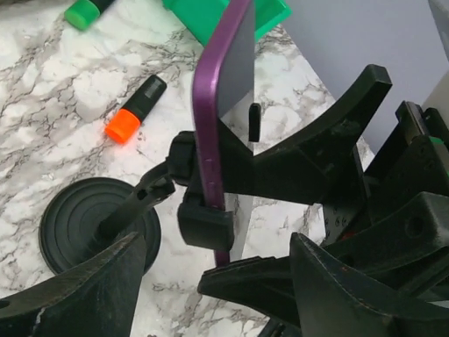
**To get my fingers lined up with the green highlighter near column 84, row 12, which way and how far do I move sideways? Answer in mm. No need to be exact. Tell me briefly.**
It's 160 mm left.

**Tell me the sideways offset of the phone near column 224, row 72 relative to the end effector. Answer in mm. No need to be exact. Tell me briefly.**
4 mm right to line up with the phone near column 224, row 72.

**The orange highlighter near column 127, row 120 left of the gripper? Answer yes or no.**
Yes.

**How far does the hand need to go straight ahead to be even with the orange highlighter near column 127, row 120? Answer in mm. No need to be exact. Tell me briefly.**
Looks like 222 mm.

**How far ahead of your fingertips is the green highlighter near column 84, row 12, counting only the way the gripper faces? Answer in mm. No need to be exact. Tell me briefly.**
Still 324 mm.

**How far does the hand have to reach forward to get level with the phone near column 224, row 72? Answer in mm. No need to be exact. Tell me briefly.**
About 22 mm, forward only.

